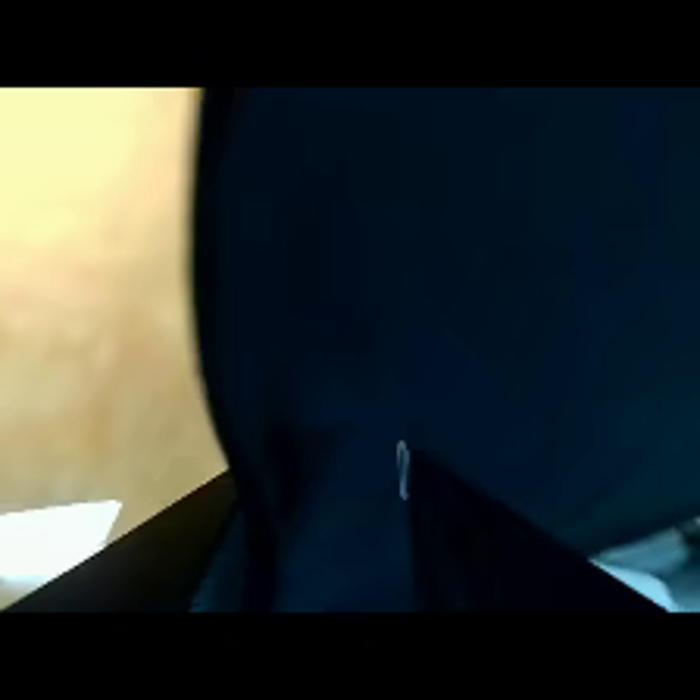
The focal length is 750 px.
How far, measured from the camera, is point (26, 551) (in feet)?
0.476

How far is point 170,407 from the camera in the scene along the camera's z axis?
0.143m

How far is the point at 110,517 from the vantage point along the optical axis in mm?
150
